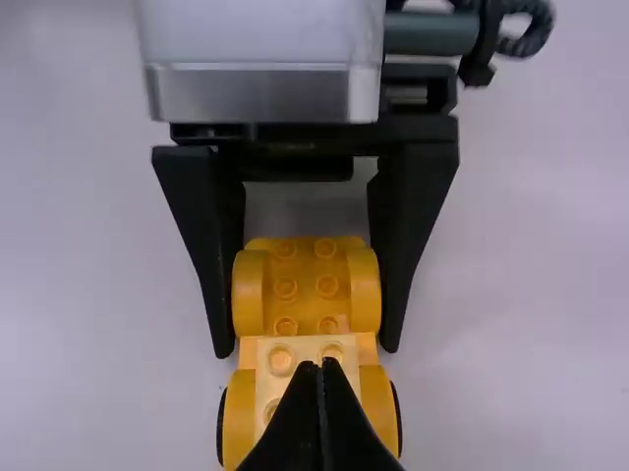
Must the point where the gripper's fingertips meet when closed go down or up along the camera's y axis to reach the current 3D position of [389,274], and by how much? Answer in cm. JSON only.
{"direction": "up", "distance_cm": 2.3}

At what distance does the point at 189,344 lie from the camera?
16.0cm

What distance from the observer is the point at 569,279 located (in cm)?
17.2

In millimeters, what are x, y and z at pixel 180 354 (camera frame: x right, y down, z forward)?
(-56, 47, 158)

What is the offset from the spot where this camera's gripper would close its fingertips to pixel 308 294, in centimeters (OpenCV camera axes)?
(-0.3, -1.5, 4.6)

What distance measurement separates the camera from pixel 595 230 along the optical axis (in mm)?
183

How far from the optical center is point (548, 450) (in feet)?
0.47

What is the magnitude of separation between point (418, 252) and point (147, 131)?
16.2cm

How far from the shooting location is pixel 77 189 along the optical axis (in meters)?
0.19

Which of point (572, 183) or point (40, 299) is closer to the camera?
point (40, 299)

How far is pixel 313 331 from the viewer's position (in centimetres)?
13.7

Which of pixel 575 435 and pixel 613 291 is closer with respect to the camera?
pixel 575 435

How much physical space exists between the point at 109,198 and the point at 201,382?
0.10 meters

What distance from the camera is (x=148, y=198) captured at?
0.19 metres

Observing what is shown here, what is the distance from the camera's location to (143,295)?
169 millimetres

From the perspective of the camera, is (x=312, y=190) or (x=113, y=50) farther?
(x=113, y=50)

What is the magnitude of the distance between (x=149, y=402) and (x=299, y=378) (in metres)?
0.10

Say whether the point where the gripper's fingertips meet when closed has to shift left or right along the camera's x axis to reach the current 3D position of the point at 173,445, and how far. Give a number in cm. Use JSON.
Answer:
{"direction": "left", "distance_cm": 5.4}

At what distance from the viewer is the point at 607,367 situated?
6.12 inches

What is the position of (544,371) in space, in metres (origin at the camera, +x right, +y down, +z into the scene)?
(0.093, 0.053, 0.155)

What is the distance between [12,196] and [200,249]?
13.3cm

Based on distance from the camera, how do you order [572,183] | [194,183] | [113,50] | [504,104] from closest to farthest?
[194,183] → [572,183] → [504,104] → [113,50]

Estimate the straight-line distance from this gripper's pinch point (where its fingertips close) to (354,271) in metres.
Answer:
0.05

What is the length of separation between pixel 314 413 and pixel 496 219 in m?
0.15

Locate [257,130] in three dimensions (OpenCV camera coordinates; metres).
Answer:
(-0.017, -0.033, 0.115)

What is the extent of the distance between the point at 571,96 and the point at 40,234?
29.4 cm

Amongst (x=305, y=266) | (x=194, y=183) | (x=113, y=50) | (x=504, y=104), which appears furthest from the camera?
(x=113, y=50)
